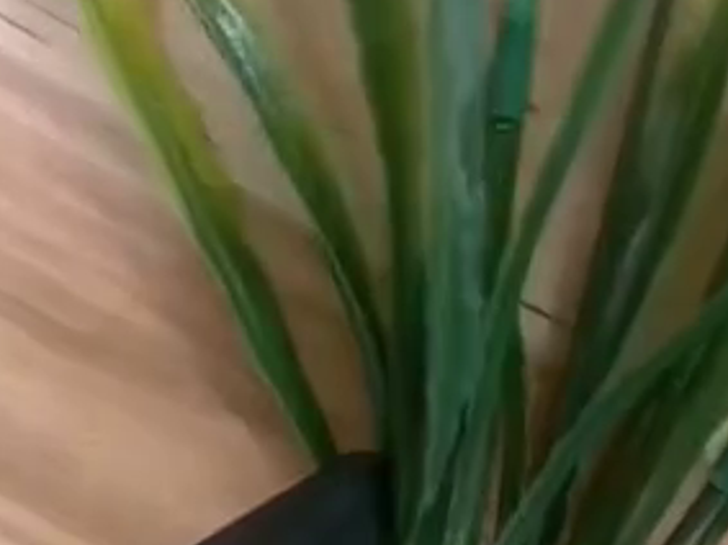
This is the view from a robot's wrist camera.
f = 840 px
How far off is the spot at (397, 260) from whoever took this picture?
1: 36 cm
2: 15 cm
3: 10 cm
4: 24 cm
3
Quick one: depth of the spot at (379, 86)?
1: 9 cm
2: 5 cm
3: 18 cm
4: 33 cm
1
Please tell me the depth of the spot at (32, 62) as seen from the camera.
1: 10 cm
2: 5 cm
1
Less than 14 cm from the camera: is that where the spot at (688, 21) is?
1: Yes
2: No
1
